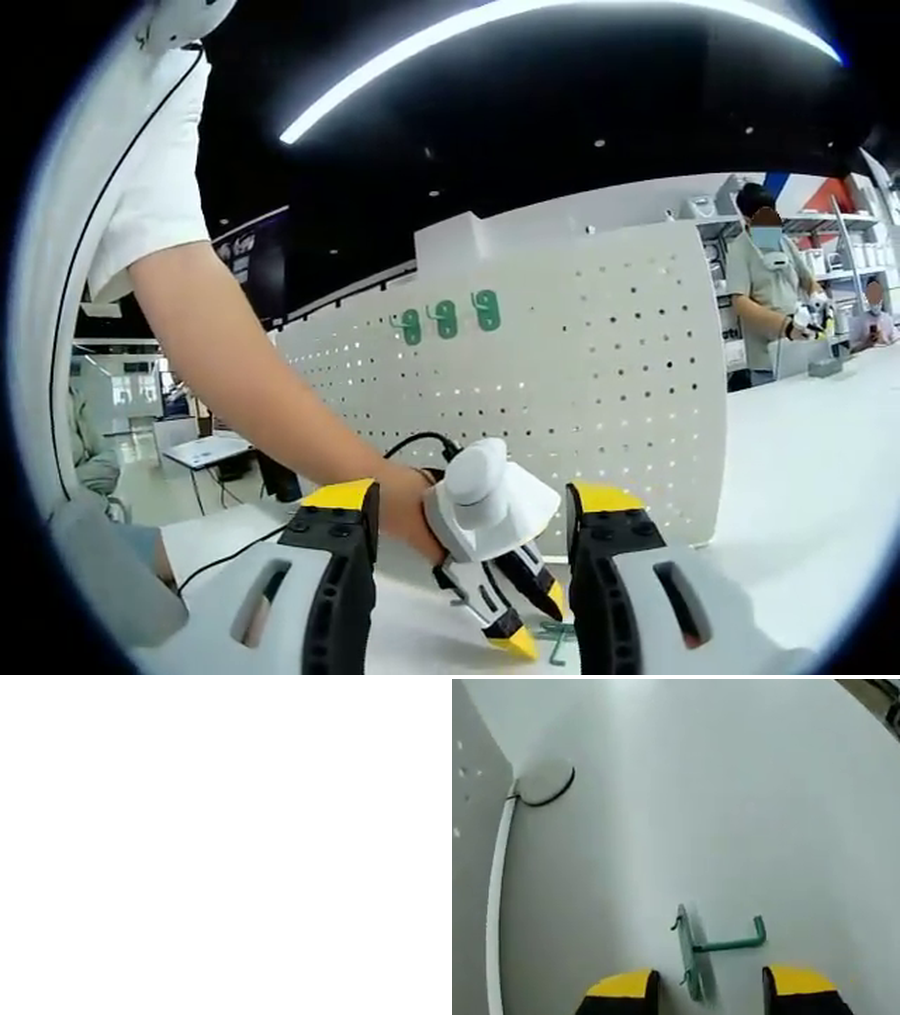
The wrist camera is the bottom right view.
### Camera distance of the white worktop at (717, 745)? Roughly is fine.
About 20 cm from the camera.

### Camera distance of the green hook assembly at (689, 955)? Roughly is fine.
About 12 cm from the camera.

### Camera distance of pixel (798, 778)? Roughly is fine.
About 18 cm from the camera.

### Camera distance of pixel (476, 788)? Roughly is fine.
About 15 cm from the camera.

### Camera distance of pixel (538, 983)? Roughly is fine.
About 13 cm from the camera.

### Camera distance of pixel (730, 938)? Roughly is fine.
About 13 cm from the camera.

